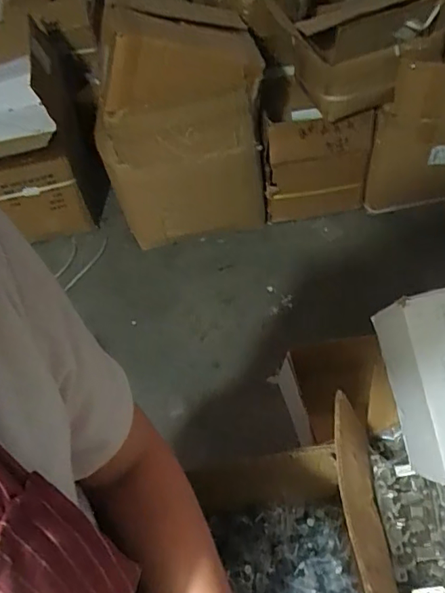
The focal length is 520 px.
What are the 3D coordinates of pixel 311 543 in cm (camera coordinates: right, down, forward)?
(12.3, 34.3, 72.0)

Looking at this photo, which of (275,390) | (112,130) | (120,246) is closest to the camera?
(275,390)

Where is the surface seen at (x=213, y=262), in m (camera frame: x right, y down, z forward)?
(-0.029, -0.116, 1.781)

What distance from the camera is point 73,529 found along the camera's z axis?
0.890ft

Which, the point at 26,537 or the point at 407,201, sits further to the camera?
the point at 407,201

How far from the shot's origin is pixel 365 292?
178.4 centimetres

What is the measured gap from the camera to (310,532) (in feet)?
2.392

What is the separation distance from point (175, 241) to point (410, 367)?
1329mm

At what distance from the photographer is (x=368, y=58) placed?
52.99 inches

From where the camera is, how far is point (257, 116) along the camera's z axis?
5.022 ft

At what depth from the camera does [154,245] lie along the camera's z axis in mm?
1783

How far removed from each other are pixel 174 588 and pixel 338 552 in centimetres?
40.8

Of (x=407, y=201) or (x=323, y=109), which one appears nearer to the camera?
(x=323, y=109)

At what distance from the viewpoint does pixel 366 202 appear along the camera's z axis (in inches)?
67.70

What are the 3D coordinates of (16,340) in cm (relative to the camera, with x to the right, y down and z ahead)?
(-10.1, 2.1, 26.1)

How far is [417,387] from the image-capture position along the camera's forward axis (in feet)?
1.834

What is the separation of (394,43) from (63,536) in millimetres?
1353

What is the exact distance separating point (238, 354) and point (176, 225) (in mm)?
461

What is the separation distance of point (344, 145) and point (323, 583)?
122.7cm

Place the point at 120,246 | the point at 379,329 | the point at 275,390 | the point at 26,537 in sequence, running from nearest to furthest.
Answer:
1. the point at 26,537
2. the point at 379,329
3. the point at 275,390
4. the point at 120,246

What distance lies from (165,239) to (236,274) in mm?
265

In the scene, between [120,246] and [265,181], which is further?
[120,246]

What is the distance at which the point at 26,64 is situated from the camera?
66.01 inches
